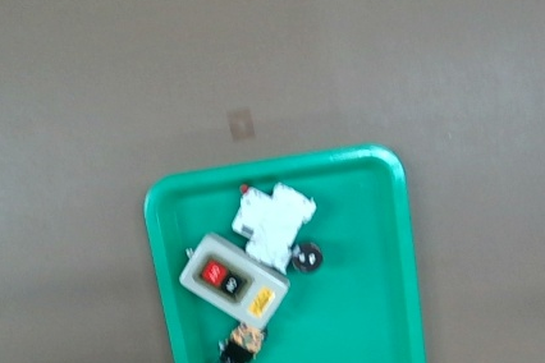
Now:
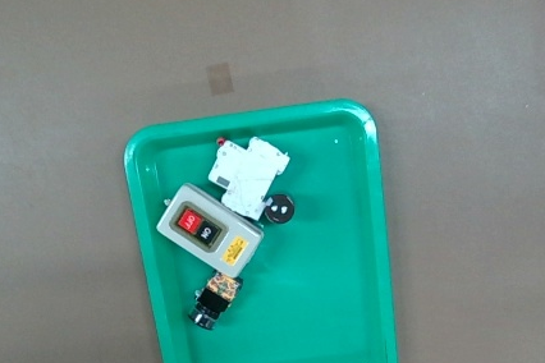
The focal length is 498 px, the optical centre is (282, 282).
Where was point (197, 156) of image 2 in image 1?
[219, 203]
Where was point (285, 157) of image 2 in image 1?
[312, 205]
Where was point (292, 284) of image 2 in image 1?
[318, 332]
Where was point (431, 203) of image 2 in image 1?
[461, 246]
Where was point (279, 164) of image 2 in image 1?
[305, 212]
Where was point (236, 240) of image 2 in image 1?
[262, 291]
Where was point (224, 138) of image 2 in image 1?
[247, 185]
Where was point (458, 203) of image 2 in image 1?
[488, 245]
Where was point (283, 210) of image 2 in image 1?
[311, 259]
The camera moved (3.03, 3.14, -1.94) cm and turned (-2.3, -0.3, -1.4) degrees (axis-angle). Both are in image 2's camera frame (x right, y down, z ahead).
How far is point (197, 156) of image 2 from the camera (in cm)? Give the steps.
Same point in image 1: (219, 203)
Lens distortion: small
With the camera's turn undone = (219, 203) rotated by (2.3, 0.3, 1.4) degrees = (223, 181)
Parallax in x = 223 - 197 = 26 px
Pixels from centre = 223 - 282 = -59 px
Depth = (focal length * move right - pixels from centre * move ahead) / parallax = (498 * 3.03 - (-59) * (-1.94)) / 26 = (1508.94 - 114.46) / 26 = 1394.48 / 26 = 53.6 cm
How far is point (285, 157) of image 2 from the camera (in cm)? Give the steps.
Same point in image 1: (312, 205)
Lens distortion: small
With the camera's turn undone = (312, 205) rotated by (2.3, 0.3, 1.4) degrees = (317, 185)
Parallax in x = 317 - 285 = 32 px
Pixels from centre = 317 - 282 = 35 px
Depth = (focal length * move right - pixels from centre * move ahead) / parallax = (498 * 3.03 - 35 * (-1.94)) / 32 = (1508.94 - (-67.9)) / 32 = 1576.84 / 32 = 49.3 cm
